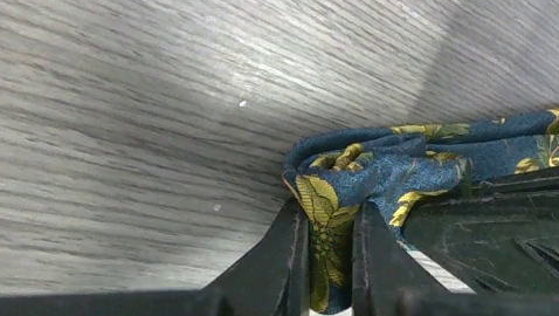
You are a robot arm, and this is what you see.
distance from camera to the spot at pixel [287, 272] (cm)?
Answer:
Looks like 9.1 cm.
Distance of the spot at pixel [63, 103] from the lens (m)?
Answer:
About 0.116 m.
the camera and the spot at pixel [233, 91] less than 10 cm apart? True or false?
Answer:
False.
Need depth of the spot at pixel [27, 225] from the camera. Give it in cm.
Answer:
About 12.2 cm from the camera.
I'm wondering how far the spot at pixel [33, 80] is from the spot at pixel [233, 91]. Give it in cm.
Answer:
Straight line: 4.5 cm.
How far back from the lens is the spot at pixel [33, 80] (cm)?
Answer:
It's 11.1 cm away.
